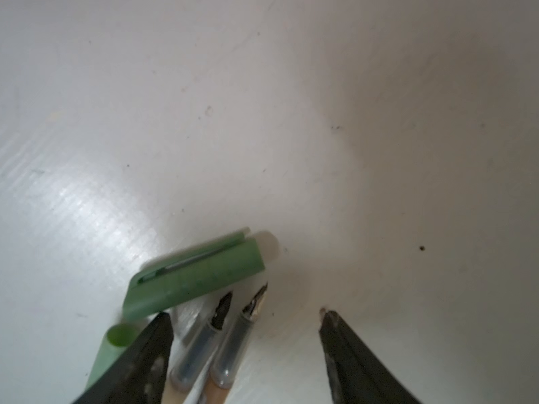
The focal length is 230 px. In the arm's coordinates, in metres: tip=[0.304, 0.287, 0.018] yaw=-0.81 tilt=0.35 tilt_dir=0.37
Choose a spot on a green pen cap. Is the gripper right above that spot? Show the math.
Green pen cap: pixel (196, 276)
Going straight down, the gripper lands at: (242, 310)
Error right in the picture: about -0.019 m
Error up in the picture: about 0.021 m
Picture right, in the arm's axes = (cos(yaw), sin(yaw)) = (cos(-0.81), sin(-0.81)) = (0.689, -0.724)
Picture up, in the arm's axes = (-sin(yaw), cos(yaw)) = (0.724, 0.689)
Move = error right * picture right + error up * picture up = -0.019 * (0.689, -0.724) + 0.021 * (0.724, 0.689) = (0.002, 0.028) m
Target = tip + move = (0.304, 0.287) + (0.002, 0.028) = (0.306, 0.315) m
Distance to move = sqrt(0.002^2 + 0.028^2) = 0.028 m
Lined up (within 0.02 m)? 0.028 >= 0.02, so no
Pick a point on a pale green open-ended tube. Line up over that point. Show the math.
Pale green open-ended tube: pixel (112, 346)
Going straight down, the gripper lands at: (242, 310)
Error right in the picture: about -0.053 m
Error up in the picture: about -0.005 m
Picture right, in the arm's axes = (cos(yaw), sin(yaw)) = (cos(-0.81), sin(-0.81)) = (0.689, -0.724)
Picture up, in the arm's axes = (-sin(yaw), cos(yaw)) = (0.724, 0.689)
Move = error right * picture right + error up * picture up = -0.053 * (0.689, -0.724) + (-0.005) * (0.724, 0.689) = (-0.040, 0.035) m
Target = tip + move = (0.304, 0.287) + (-0.040, 0.035) = (0.264, 0.322) m
Distance to move = sqrt((-0.040)^2 + 0.035^2) = 0.053 m
Lined up before the move (within 0.02 m)? 0.053 >= 0.02, so no
